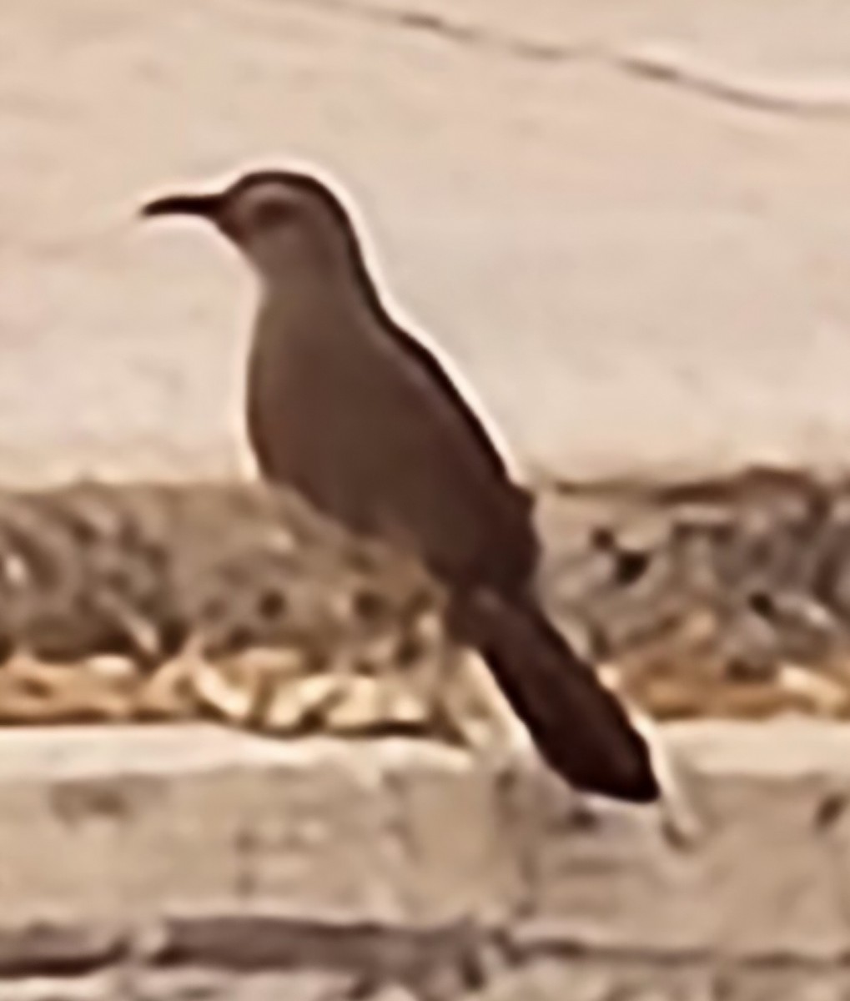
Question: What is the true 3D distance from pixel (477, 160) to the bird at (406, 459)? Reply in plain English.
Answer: A string stretched from pixel (477, 160) to the bird at (406, 459) would measure 4.1 inches.

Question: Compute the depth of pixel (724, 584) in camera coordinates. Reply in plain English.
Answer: From the lens, pixel (724, 584) is about 37.1 inches away.

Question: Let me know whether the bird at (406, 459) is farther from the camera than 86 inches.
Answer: no

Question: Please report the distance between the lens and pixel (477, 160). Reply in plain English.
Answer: The estimated depth of pixel (477, 160) from the camera is 36.7 inches.

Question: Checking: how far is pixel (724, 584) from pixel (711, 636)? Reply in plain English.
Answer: Pixel (724, 584) and pixel (711, 636) sit about 0.7 inches from each other.

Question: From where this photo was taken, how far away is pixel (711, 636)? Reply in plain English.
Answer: In this image, the depth of pixel (711, 636) is roughly 37.2 inches.

